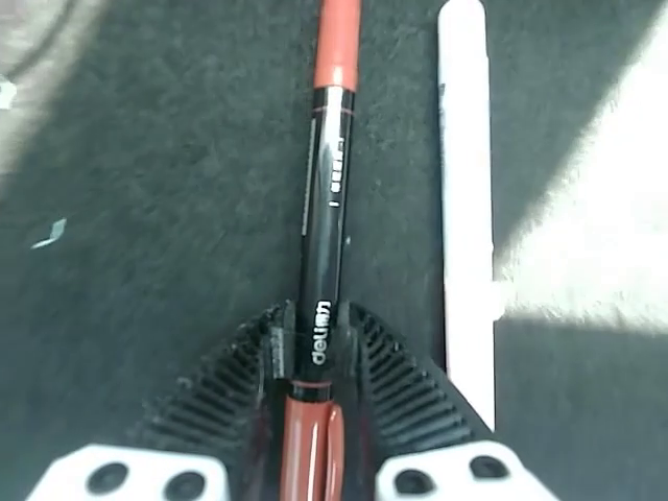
**Question:** Depth to the white pen located at (464, 209), please.
**Answer:** 14.3 centimetres

**Question:** Measure the straight-line distance from the white pen located at (464, 209) to the red-and-black marker located at (329, 209).
**Answer:** 4.2 centimetres

**Question:** How far would I have to move to get from point (503, 57) to point (91, 220) in a straight line?
**Answer:** 13.5 centimetres

